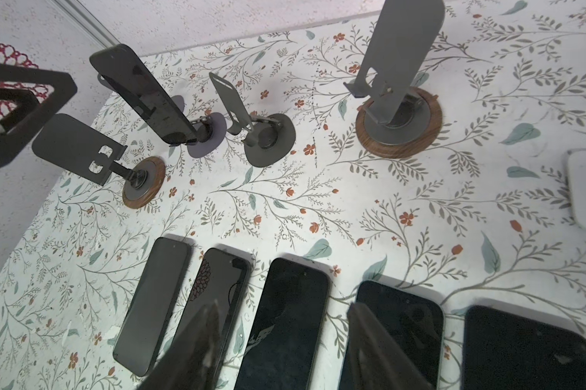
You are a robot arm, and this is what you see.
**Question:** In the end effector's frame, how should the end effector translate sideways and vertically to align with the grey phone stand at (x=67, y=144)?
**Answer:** 313 millimeters left; 48 millimeters down

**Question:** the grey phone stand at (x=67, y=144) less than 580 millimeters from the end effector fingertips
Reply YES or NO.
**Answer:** YES

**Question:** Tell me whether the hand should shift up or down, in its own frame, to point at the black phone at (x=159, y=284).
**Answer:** down

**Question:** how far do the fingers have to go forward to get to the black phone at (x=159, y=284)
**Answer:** 185 millimeters

